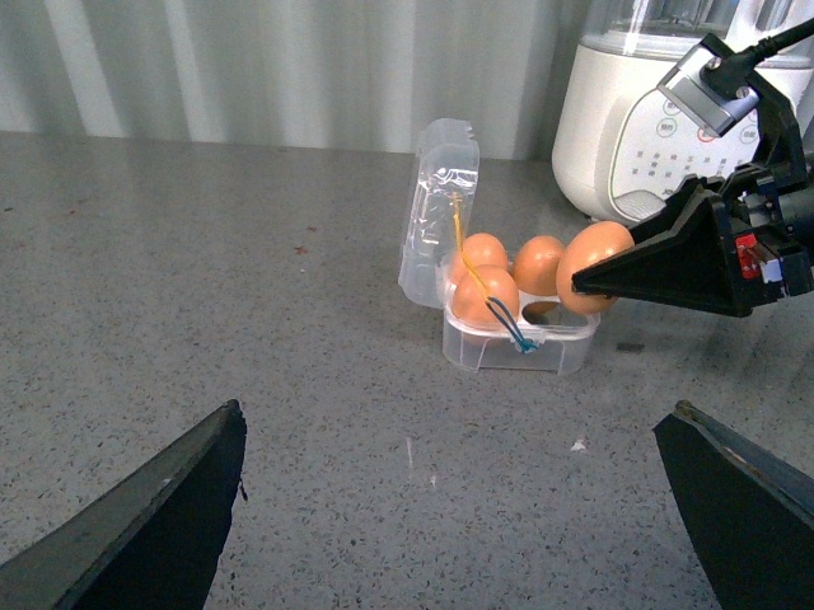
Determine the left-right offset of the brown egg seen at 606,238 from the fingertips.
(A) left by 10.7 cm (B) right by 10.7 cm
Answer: B
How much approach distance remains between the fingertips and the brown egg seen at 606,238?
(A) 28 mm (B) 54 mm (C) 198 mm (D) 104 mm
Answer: C
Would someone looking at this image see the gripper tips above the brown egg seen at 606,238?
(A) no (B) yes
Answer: A
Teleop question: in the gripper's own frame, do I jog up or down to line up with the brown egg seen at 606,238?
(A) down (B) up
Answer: A
